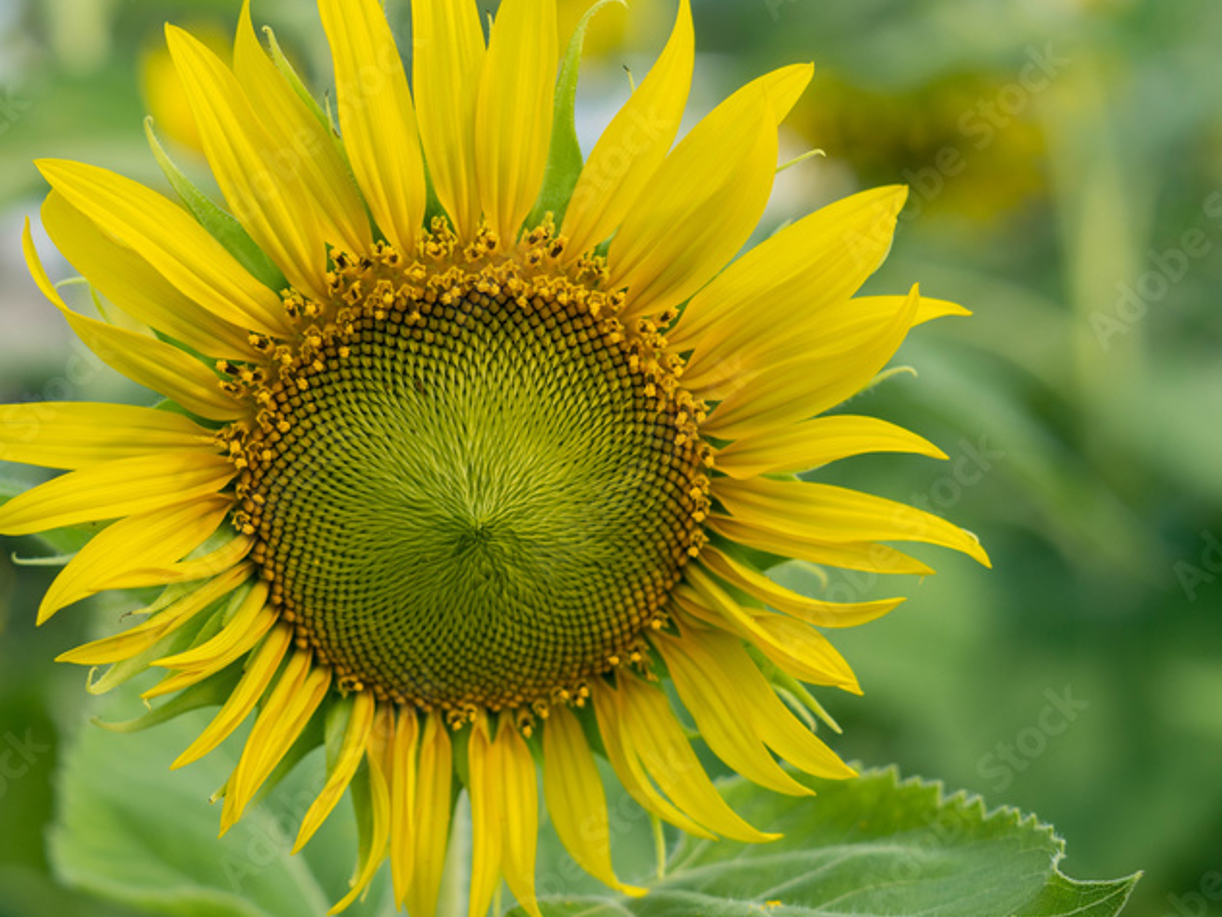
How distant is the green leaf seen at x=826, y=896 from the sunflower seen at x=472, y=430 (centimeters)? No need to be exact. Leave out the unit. 11
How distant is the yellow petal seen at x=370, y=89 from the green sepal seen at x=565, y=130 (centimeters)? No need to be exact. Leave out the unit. 4
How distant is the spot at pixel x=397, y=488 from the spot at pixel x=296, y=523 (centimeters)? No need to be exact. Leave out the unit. 2
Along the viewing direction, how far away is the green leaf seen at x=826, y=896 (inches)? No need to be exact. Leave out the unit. 15
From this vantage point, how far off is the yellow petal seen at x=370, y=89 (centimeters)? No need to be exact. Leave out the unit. 38
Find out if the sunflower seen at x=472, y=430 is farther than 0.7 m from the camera No.
